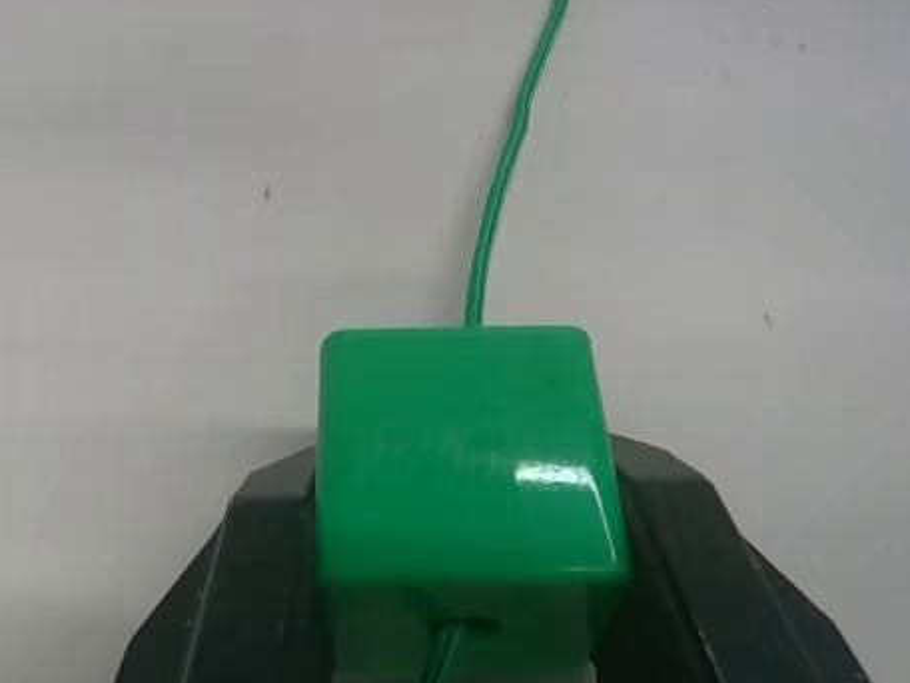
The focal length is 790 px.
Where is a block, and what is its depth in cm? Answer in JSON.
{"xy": [465, 466], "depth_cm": 7.3}
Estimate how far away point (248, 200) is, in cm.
12.7
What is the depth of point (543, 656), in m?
0.084
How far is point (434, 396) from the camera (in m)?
0.078
